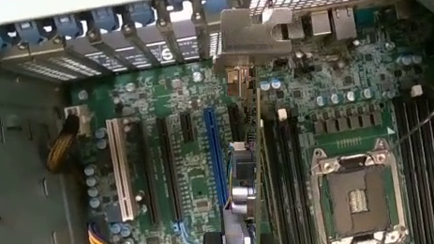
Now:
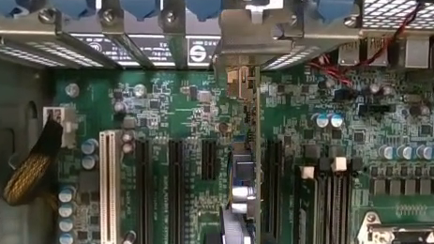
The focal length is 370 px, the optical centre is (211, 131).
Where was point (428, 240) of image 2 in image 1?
[366, 163]
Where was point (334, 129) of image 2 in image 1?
[277, 90]
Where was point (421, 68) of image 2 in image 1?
[327, 34]
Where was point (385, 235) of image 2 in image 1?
[332, 164]
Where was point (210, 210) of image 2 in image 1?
[196, 166]
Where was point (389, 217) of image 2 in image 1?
[332, 150]
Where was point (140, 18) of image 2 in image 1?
[109, 31]
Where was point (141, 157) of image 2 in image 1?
[138, 133]
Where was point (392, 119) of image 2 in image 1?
[320, 76]
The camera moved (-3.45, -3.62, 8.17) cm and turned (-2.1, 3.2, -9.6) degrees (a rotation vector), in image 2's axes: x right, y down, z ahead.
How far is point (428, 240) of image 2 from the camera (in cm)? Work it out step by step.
Match in image 1: (366, 163)
Lens distortion: small
Without the rotation = (366, 163) rotated by (2.1, -3.2, 9.6) degrees = (336, 172)
Disparity in x = 336 - 428 = -92 px
Pixels from centre = 336 - 211 = 125 px
Depth = (focal length · move right - pixels from centre · move ahead) / disparity = (370 · (-3.45) - 125 · 8.17) / (-92) = (-1276.5 - 1021.25) / (-92) = -2297.75 / (-92) = 25.0 cm
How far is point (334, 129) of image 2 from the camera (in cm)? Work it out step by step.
Match in image 1: (277, 90)
Lens distortion: small
Without the rotation = (277, 90) rotated by (2.1, -3.2, 9.6) degrees = (263, 87)
Disparity in x = 263 - 334 = -71 px
Pixels from centre = 263 - 211 = 52 px
Depth = (focal length · move right - pixels from centre · move ahead) / disparity = (370 · (-3.45) - 52 · 8.17) / (-71) = (-1276.5 - 424.84) / (-71) = -1701.34 / (-71) = 24.0 cm
